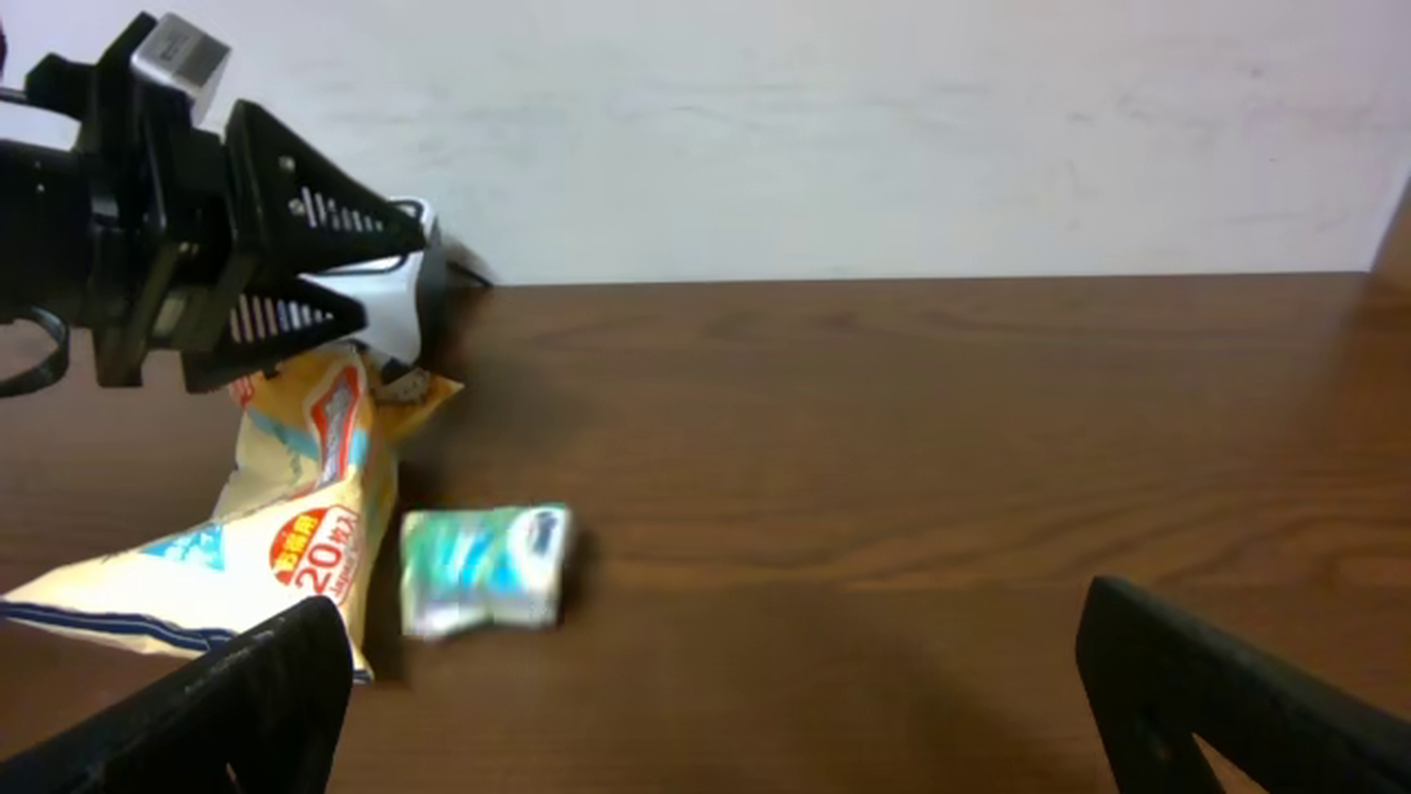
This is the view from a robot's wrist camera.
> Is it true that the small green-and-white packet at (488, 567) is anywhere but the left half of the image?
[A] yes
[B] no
B
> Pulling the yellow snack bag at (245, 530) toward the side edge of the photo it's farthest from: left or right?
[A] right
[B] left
A
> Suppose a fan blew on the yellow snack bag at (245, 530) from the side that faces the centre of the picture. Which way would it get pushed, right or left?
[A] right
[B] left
B
